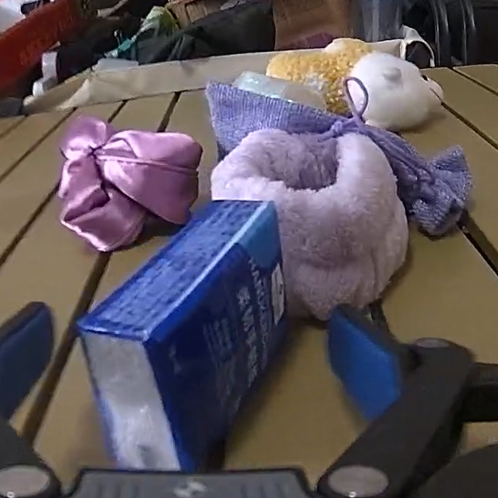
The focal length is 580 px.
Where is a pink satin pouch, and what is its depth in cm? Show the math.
Pixel: (119, 175)
Edges: (113, 250), (136, 130)
Apparent size = sqrt((136 - 113)^2 + (250 - 130)^2) = 122 px
Real size: about 6.4 cm
Distance from the camera = focal length * real size / apparent size = 580 * 6.4 / 122 = 30.4 cm
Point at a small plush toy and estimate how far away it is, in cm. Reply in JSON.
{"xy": [403, 99], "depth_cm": 38.4}
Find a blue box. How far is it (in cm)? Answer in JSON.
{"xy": [183, 340], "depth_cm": 12.0}
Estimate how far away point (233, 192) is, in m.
0.205
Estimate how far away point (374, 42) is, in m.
0.698
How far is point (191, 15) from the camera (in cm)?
81.3
